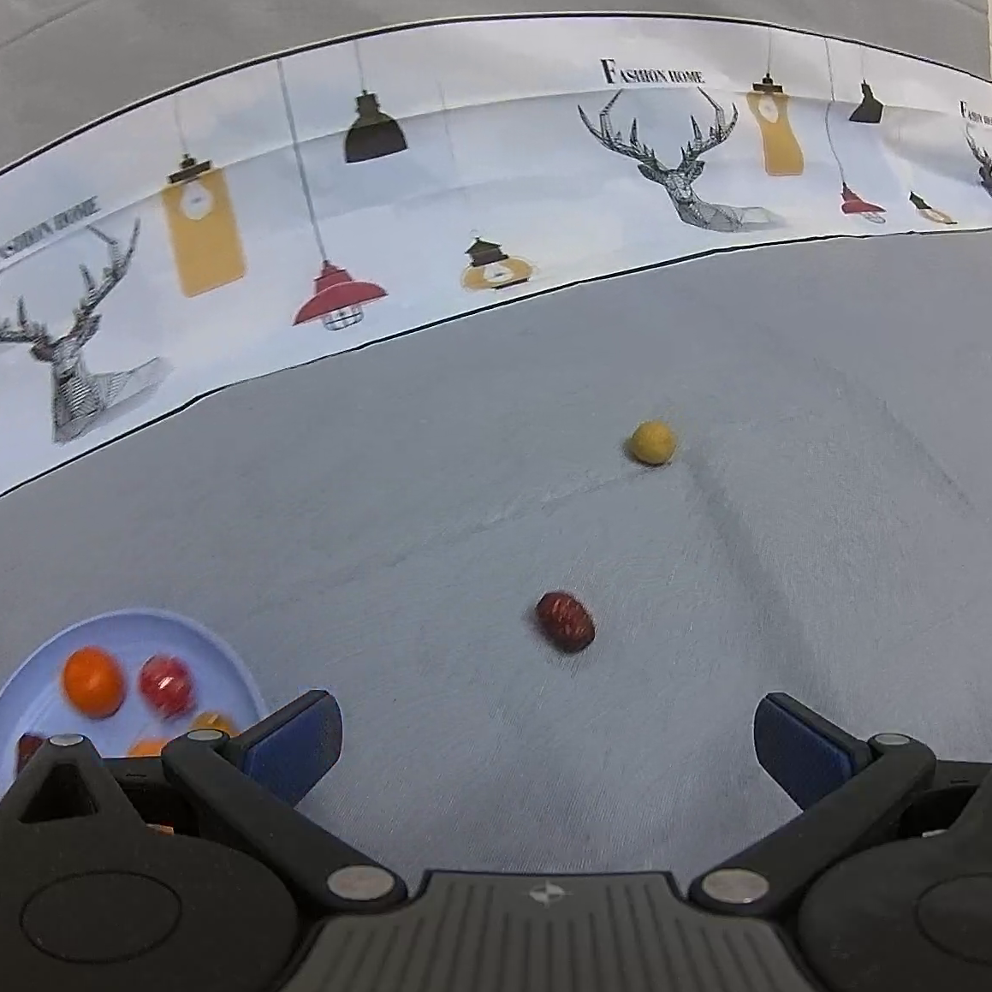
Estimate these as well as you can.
Which way should the red fruit near (165, 683) slide to reach the nearer side edge of the photo, left or right?
left
If I tell someone standing where the camera is to look right of the small yellow round fruit near (651, 442) to find the printed banner near (484, 187), is that correct advice?
no
Suppose a depth-based mist overlay is applied to the picture. Which of the orange fruit near (91, 680) or the printed banner near (484, 187) would be hidden less by the mist?
the orange fruit
Which direction, right or left, would the small yellow round fruit near (651, 442) need to go to end up on the other side of the orange fruit near (91, 680) as seen by the camera?
left
Which way, right or left, should the orange fruit near (91, 680) be pushed, as seen from the camera, to bring it to the middle of the picture?
right
Would `dist(the red fruit near (165, 683)) > dist(the printed banner near (484, 187))` evaluate to true, with dist measured from the camera?
no
